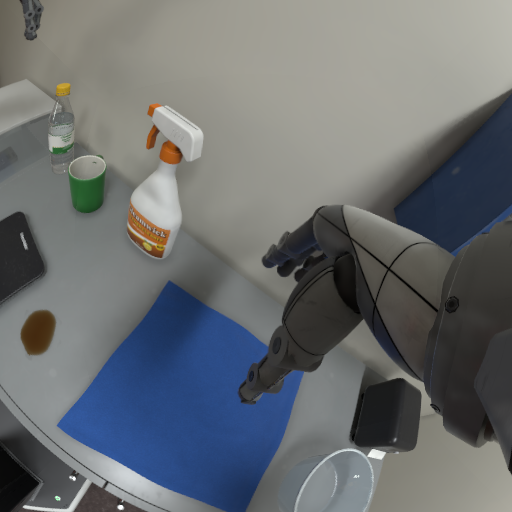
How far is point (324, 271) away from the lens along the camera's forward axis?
87 millimetres

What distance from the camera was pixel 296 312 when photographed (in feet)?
0.304

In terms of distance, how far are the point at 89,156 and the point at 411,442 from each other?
0.907 m

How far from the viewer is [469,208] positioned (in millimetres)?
149

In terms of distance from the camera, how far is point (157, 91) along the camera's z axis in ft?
1.045

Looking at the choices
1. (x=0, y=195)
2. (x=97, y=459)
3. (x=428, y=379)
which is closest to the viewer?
(x=428, y=379)

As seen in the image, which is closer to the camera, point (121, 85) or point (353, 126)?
point (353, 126)

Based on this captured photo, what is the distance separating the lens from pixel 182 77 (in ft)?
0.951

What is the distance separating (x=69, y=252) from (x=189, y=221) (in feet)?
0.865

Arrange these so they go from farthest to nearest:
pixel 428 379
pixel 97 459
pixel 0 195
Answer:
1. pixel 0 195
2. pixel 97 459
3. pixel 428 379

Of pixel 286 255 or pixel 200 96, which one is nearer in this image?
pixel 286 255

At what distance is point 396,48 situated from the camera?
0.536ft

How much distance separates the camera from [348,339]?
52.5 cm

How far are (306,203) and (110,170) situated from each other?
1.634 feet

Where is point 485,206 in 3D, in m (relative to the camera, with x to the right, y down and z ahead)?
(0.202, -0.044, 0.129)

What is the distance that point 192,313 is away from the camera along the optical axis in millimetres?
401

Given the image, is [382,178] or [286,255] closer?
[286,255]

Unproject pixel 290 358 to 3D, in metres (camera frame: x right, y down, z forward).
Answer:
(0.016, 0.048, 0.101)

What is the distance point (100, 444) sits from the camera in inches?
7.91

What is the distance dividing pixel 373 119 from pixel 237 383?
0.463 meters

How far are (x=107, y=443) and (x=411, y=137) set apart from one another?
1.973 ft

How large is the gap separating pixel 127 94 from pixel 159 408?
576 millimetres

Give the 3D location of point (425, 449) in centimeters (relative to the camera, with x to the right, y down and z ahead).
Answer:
(70.7, 80.7, 53.3)
